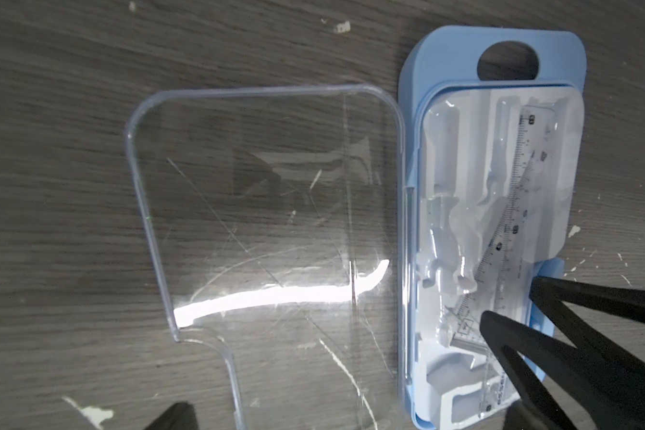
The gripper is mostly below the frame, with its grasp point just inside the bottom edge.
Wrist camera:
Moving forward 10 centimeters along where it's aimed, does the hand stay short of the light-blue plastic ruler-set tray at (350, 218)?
No
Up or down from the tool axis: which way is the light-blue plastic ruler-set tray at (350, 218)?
Up
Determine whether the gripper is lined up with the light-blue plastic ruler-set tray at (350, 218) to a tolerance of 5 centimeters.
Yes
